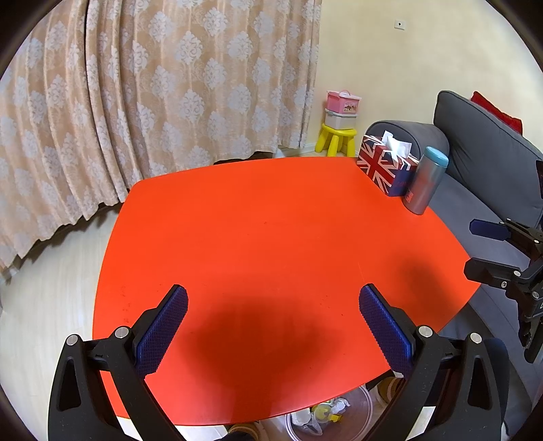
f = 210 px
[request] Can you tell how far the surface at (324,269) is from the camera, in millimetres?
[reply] Its depth is about 303 millimetres.
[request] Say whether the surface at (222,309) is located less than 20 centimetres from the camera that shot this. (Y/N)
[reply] N.
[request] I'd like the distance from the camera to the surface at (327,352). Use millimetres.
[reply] Around 213 millimetres.
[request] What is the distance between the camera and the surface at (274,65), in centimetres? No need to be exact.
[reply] Depth: 92 centimetres.
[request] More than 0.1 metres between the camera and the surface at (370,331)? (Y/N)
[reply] Y.
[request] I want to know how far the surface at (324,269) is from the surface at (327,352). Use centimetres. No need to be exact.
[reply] The distance is about 13 centimetres.
